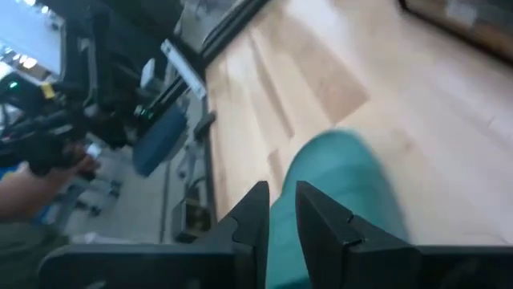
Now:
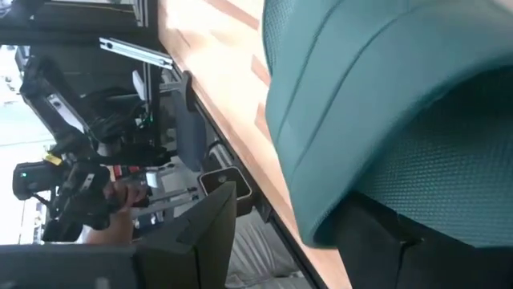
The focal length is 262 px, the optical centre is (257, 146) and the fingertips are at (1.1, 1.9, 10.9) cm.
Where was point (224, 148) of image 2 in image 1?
[206, 186]
